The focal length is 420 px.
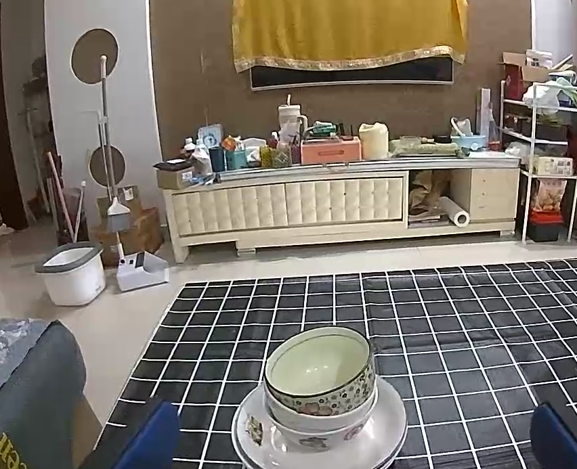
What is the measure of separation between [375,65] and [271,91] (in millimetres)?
546

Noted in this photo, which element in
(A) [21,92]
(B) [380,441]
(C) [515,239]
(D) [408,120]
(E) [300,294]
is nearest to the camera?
(B) [380,441]

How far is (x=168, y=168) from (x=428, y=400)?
1670mm

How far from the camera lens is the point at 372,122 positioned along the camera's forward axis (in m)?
2.104

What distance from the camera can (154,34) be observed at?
202.1 centimetres

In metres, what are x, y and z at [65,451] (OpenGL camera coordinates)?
(-0.451, -0.395, -0.637)

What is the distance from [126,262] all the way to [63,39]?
140.8 centimetres

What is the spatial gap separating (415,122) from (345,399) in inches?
79.00

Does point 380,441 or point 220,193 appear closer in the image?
point 380,441

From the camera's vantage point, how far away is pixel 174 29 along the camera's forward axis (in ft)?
6.581

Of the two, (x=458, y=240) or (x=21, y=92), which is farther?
(x=21, y=92)

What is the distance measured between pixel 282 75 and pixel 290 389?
6.199 ft

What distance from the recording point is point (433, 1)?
5.939 feet

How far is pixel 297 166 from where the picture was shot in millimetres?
1866

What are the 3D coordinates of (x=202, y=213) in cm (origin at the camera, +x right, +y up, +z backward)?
(-41.3, 10.5, -196.7)

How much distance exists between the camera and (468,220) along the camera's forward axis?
191.7 centimetres

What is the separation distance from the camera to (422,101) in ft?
6.722

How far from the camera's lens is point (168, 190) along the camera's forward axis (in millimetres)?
1914

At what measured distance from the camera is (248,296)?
76.2 cm

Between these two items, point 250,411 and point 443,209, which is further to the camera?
point 443,209

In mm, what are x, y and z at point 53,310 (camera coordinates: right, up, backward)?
(-1136, -325, -1725)

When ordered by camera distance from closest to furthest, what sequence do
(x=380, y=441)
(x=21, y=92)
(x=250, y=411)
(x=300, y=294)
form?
(x=380, y=441) → (x=250, y=411) → (x=300, y=294) → (x=21, y=92)

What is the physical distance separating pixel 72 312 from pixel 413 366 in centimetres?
164.5
